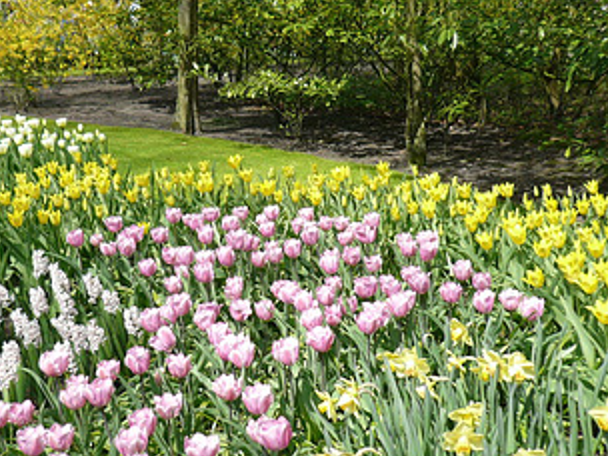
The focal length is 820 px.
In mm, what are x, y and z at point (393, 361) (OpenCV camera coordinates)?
(215, 322, 2066)

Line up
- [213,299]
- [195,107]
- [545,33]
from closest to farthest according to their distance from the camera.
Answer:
[213,299] < [545,33] < [195,107]

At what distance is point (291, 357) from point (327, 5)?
629 cm

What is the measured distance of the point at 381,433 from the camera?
2025 mm

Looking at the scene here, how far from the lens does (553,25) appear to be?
529 centimetres

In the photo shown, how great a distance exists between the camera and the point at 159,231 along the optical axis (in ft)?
11.3

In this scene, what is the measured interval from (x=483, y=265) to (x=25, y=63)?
9496 millimetres

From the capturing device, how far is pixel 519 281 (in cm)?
314

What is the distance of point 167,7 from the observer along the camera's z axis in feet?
31.7

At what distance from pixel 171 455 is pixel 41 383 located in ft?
1.67

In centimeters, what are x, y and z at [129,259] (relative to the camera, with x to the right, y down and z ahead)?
(-78, 14, 364)

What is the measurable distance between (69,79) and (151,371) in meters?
15.6

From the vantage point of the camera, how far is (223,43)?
10.1 meters

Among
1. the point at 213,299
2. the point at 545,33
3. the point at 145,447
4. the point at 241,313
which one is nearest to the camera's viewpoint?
the point at 145,447

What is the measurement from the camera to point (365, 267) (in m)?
3.52

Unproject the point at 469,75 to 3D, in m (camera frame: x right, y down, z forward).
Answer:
(1.82, -1.70, 9.14)

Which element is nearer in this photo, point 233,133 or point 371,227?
point 371,227

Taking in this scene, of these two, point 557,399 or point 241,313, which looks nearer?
point 557,399

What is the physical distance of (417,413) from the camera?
2.10 m

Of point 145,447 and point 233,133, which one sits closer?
point 145,447

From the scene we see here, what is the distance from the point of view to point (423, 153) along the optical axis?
768cm

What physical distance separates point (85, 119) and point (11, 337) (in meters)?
8.65

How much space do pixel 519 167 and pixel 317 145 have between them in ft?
8.54
